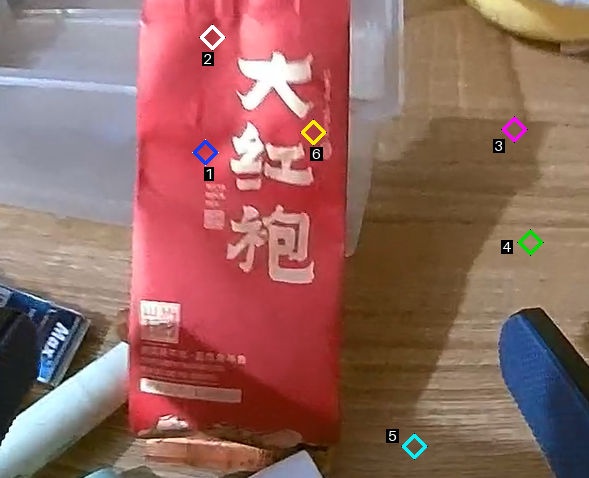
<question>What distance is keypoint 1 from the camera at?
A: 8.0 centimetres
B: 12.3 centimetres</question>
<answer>B</answer>
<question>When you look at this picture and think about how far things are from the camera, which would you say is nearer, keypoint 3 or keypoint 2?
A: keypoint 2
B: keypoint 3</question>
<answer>A</answer>
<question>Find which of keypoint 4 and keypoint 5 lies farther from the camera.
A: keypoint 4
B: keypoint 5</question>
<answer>A</answer>
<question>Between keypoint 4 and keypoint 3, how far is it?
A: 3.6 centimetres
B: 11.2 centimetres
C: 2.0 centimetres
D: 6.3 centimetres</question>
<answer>D</answer>
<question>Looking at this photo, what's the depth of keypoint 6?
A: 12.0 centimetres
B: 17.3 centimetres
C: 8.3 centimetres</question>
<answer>A</answer>
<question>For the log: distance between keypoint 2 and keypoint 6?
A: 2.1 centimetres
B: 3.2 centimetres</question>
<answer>B</answer>
